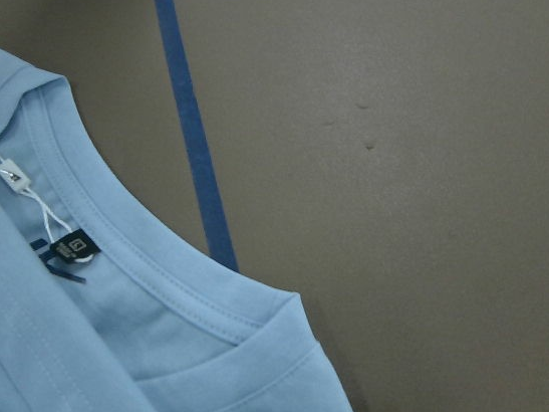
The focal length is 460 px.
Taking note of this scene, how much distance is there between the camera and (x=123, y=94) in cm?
22.8

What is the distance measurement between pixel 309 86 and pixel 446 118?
0.06m

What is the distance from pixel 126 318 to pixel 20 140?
4.22 inches

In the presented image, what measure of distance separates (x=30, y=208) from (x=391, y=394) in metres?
0.17

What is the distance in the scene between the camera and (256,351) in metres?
0.17

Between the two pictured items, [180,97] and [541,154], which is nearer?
[541,154]

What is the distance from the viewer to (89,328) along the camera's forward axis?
0.597 feet

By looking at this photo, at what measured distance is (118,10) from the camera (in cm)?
25.0

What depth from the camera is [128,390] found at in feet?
0.56

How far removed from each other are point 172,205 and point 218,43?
9.1 cm

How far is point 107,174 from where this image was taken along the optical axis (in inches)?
8.24

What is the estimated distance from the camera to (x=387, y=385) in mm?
168

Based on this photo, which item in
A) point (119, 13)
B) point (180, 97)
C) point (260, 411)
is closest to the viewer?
point (260, 411)

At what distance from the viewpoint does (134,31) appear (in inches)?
9.58

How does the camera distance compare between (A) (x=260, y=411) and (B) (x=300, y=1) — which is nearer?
(A) (x=260, y=411)

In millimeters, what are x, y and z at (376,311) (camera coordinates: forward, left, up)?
(178, -39, -40)

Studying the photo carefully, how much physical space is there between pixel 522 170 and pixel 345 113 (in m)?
0.08

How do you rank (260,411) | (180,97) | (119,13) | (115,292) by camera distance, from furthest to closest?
(119,13) → (180,97) → (115,292) → (260,411)

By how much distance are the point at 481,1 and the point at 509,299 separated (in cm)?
15.0

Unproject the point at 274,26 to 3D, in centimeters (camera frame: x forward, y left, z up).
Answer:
(23.8, 0.0, 9.3)

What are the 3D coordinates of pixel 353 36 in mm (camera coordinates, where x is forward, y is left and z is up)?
(231, -40, 85)

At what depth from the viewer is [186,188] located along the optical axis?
20.5cm
